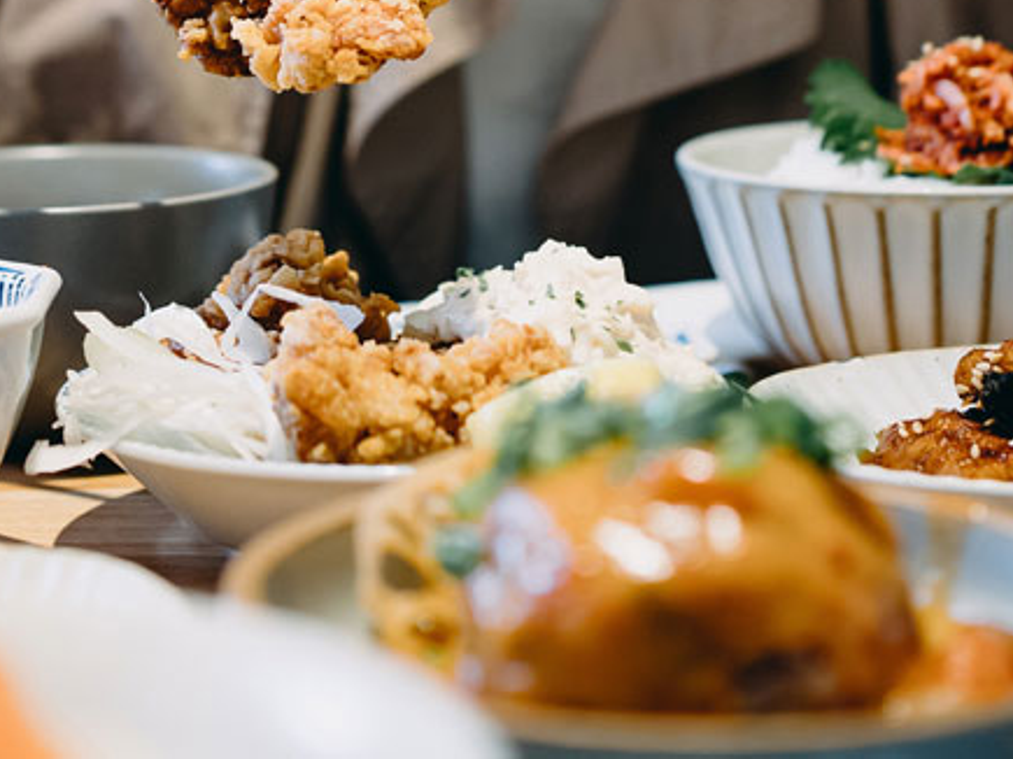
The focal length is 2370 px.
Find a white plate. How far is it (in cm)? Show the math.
Position in the image: (320, 483)
Edges: (171, 506), (734, 315)
Span in pixels = √((734 − 171)² + (506 − 315)²) = 595 px
Actual span ≈ 13.0 cm
Distance from the camera = focal length × actual span ÷ span in pixels = 2370 × 13.0 ÷ 595 = 51.8 cm
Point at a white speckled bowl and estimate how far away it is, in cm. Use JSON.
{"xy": [923, 247], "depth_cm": 63.4}
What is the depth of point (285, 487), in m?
0.505
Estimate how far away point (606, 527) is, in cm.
40.0
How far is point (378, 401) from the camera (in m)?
0.526
